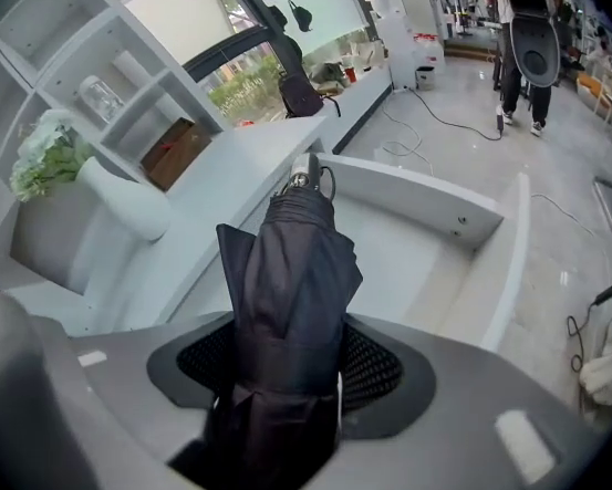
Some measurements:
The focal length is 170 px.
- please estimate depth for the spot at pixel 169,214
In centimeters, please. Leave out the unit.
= 26.8
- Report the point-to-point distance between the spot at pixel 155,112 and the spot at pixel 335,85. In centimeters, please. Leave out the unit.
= 118.8
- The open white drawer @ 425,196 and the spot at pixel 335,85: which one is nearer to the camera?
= open white drawer @ 425,196
